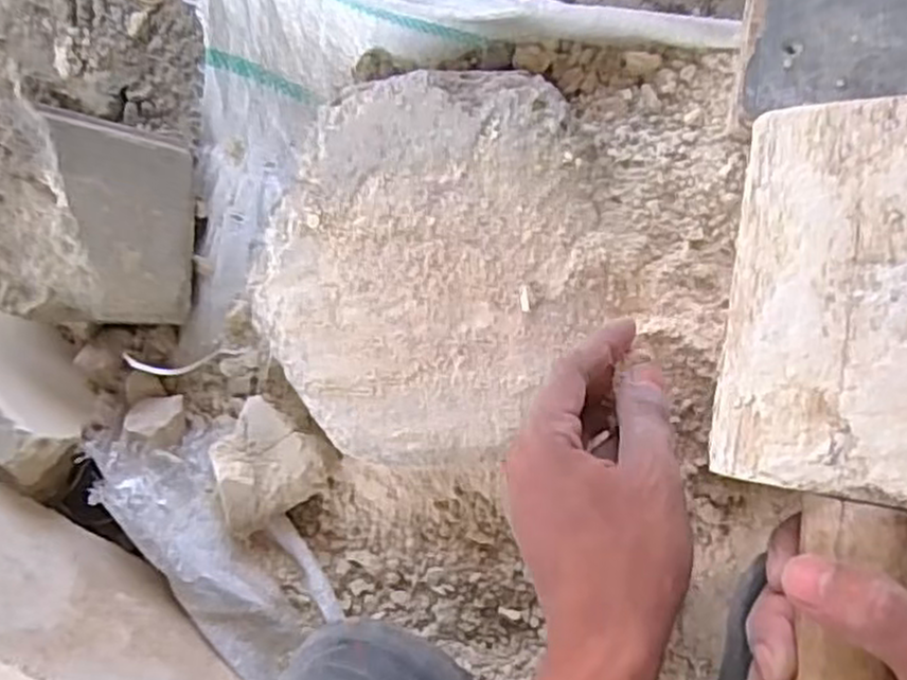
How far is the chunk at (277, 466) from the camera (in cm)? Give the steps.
Endpoints: (310, 434), (232, 533)
Real size ~ 7.0 cm
Size in pixels = sqrt((310 - 232)**2 + (533 - 434)**2) = 126 px
Focal length ~ 800 px
Distance from the camera = focal length * real size / size in pixels = 800 * 7.0 / 126 = 44.4 cm
